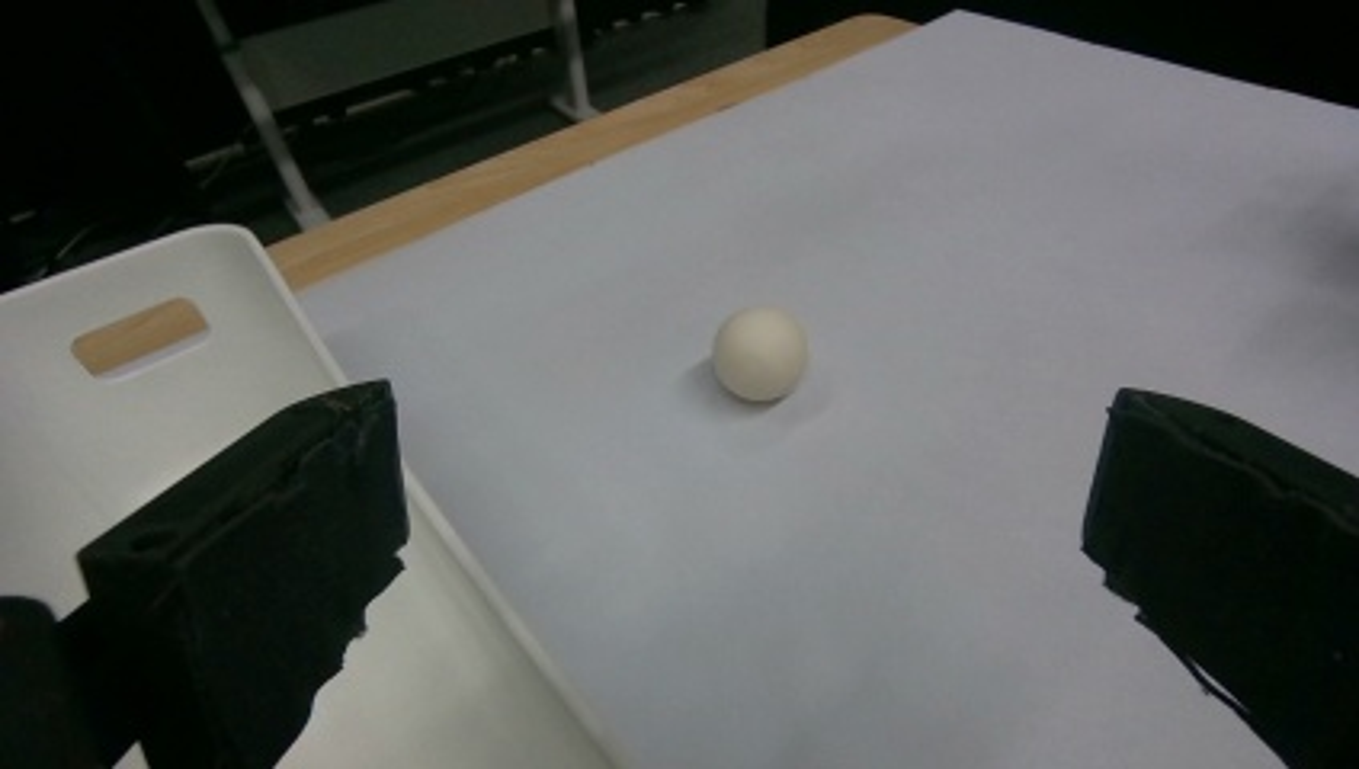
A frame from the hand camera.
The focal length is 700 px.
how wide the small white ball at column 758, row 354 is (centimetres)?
around 4.0 centimetres
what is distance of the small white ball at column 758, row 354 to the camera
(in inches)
around 11.0 inches
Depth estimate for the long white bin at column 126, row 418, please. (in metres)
around 0.262 metres
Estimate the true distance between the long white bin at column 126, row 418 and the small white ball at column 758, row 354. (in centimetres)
around 24.3 centimetres
